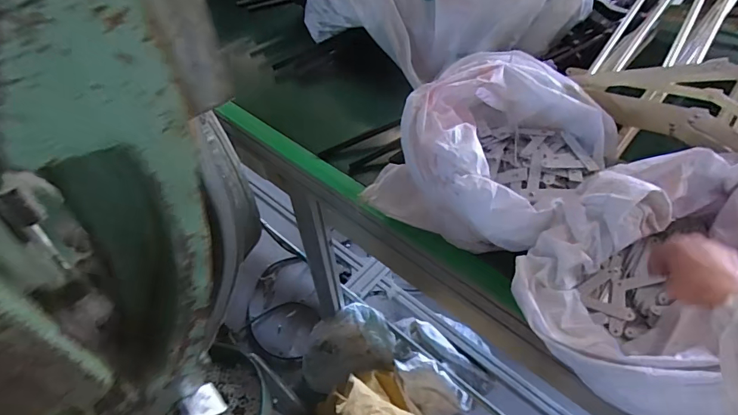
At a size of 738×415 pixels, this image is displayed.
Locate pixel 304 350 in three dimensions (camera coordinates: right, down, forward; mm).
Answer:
(-216, 480, 1445)

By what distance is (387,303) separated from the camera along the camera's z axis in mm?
1472

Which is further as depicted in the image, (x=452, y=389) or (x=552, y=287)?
(x=452, y=389)

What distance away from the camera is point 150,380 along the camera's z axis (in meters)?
0.225

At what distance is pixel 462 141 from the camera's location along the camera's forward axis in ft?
2.017

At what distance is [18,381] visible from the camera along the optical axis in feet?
0.499

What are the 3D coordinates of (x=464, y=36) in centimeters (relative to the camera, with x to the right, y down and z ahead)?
(21.2, -38.1, 96.2)

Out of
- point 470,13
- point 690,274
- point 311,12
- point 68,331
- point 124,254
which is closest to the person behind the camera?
point 68,331

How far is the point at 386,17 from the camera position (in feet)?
3.165

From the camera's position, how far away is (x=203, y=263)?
7.54 inches

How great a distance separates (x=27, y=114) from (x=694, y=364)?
60.8cm

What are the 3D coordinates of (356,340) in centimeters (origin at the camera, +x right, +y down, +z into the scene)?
(-4.1, 43.7, 141.2)

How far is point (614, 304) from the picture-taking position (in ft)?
2.082

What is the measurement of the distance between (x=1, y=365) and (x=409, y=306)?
1307 mm

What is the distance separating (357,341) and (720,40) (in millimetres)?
1294

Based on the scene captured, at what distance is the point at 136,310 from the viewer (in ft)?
0.710

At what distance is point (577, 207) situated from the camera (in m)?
0.564

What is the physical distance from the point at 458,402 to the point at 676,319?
31.64 inches

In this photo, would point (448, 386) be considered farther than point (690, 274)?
Yes

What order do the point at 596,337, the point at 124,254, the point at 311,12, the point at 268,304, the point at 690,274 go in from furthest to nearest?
the point at 268,304, the point at 311,12, the point at 596,337, the point at 690,274, the point at 124,254

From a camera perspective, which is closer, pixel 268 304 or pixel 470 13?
pixel 470 13

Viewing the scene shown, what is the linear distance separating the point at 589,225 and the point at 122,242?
1.705 ft

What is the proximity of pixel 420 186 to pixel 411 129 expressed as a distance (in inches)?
3.60
